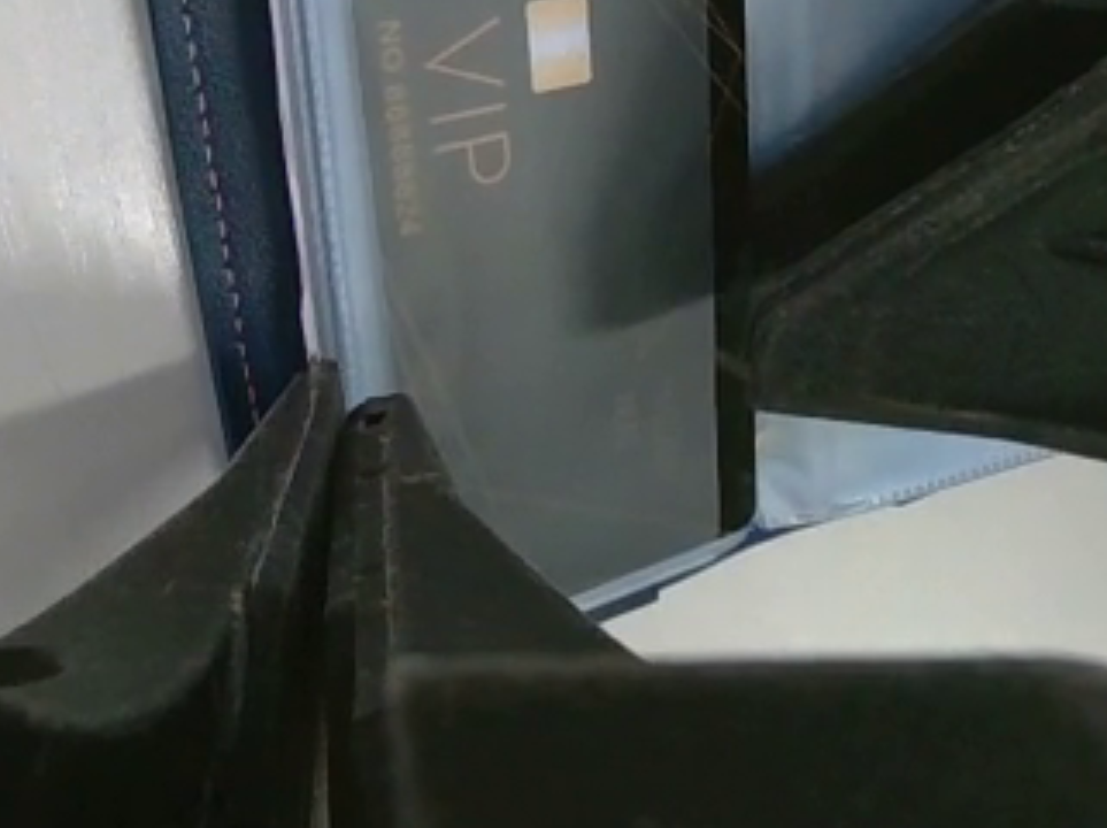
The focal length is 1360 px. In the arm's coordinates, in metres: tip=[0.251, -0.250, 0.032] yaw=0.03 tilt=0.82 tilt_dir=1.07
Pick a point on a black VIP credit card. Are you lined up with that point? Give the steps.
Black VIP credit card: at (550, 91)
Going straight down, the gripper lands at: (288, 385)
Offset right in the picture ≈ 0.029 m
Offset up in the picture ≈ 0.035 m
Picture right, in the arm's axes = (cos(yaw), sin(yaw)) = (cos(0.03), sin(0.03)) = (1.000, 0.030)
Picture up, in the arm's axes = (-sin(yaw), cos(yaw)) = (-0.030, 1.000)
Move = offset right × picture right + offset up × picture up = 0.029 × (1.000, 0.030) + 0.035 × (-0.030, 1.000) = (0.028, 0.036) m
Target = tip + move = (0.251, -0.250) + (0.028, 0.036) = (0.279, -0.214) m
Length of the move = √(0.028² + 0.036²) = 0.046 m
Lined up (within 0.02 m)? 0.046 ≥ 0.02, so no
